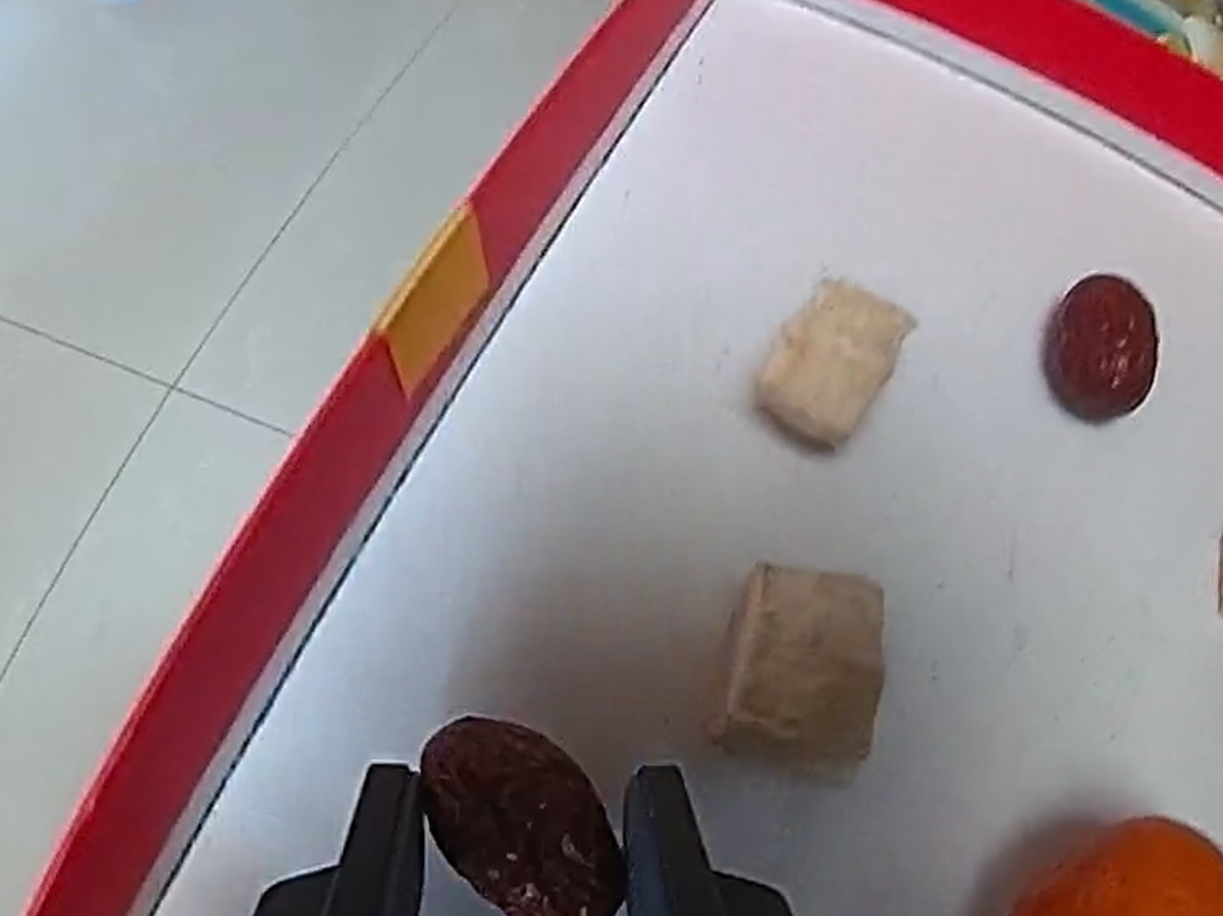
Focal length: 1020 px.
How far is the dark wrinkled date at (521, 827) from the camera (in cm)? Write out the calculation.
True span ≈ 1.9 cm
Opposite edges: (467, 882), (581, 768)
Span in pixels = √((581 - 467)² + (882 - 768)²) = 161 px
Distance from the camera = focal length · true span / span in pixels = 1020 · 1.9 / 161 = 12.0 cm
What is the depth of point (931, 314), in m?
0.162
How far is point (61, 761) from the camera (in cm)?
89.1
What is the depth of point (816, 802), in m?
0.132
